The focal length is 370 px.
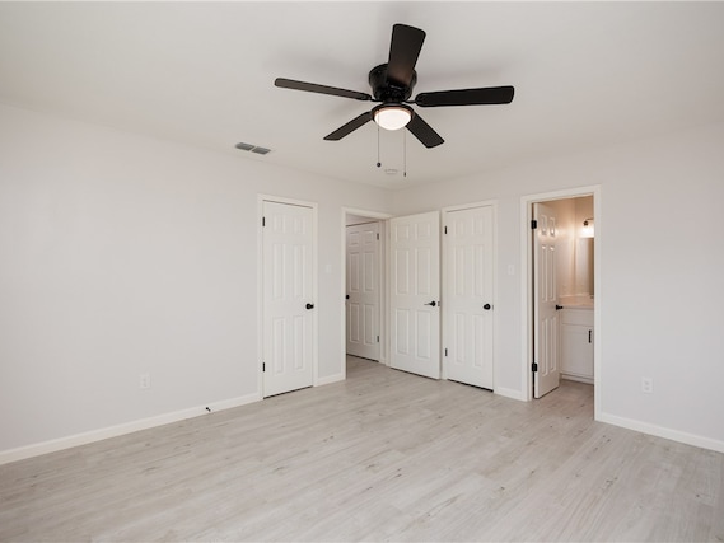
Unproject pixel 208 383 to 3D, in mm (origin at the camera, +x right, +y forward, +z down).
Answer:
(-1467, 3602, 1069)

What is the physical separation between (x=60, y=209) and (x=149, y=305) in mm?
972

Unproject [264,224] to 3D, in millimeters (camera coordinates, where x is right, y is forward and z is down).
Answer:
(-1035, 3986, -499)

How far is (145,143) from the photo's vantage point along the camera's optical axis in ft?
10.7

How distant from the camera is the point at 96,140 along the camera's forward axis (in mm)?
3014

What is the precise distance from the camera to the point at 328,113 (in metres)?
2.75

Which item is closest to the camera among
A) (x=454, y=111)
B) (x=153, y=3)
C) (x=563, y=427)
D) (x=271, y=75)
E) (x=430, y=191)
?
(x=153, y=3)

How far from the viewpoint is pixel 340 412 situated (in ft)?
11.7

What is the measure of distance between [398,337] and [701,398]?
10.2ft

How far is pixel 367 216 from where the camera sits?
16.9 ft

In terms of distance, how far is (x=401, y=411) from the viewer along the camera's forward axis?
11.8ft

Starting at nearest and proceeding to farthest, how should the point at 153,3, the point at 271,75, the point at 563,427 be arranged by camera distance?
the point at 153,3, the point at 271,75, the point at 563,427

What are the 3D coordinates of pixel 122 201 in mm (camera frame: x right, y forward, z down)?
(-1979, 3139, -580)

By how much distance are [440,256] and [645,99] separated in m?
2.55

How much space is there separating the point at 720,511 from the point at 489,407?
1791 mm

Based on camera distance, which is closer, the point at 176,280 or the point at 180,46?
the point at 180,46

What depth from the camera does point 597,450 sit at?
2798mm

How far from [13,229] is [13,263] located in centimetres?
24

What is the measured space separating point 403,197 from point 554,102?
9.03 feet

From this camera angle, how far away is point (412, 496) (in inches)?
88.3

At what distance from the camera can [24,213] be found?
275 centimetres

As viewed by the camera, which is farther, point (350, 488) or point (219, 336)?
point (219, 336)

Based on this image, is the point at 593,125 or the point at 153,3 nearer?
the point at 153,3
